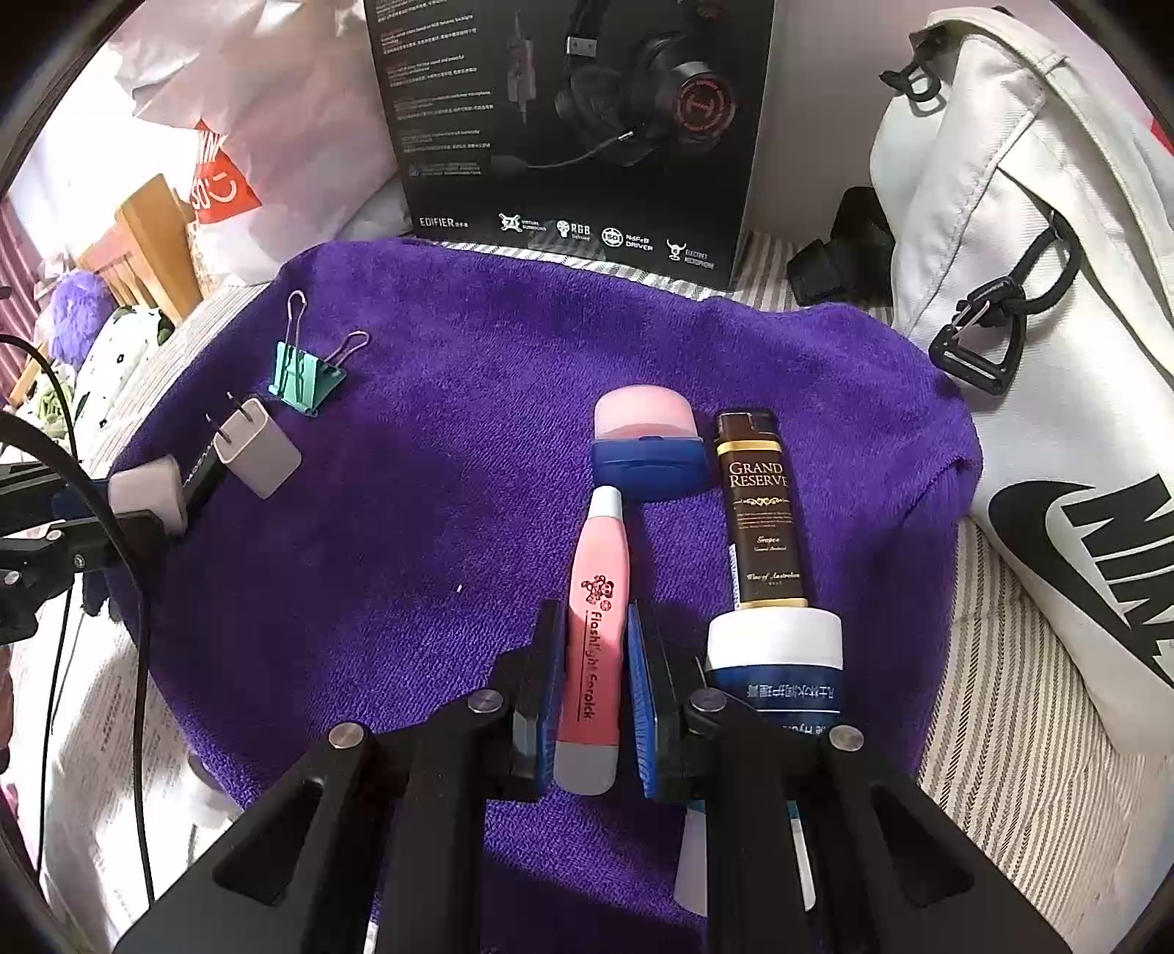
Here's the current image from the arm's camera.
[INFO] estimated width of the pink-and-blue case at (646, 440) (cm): 3.5
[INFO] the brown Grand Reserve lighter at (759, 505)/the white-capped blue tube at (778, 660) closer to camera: white-capped blue tube
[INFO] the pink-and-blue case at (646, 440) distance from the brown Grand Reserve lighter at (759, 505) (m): 0.041
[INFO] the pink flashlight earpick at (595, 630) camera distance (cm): 11.5
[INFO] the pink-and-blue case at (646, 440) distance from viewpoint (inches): 5.4
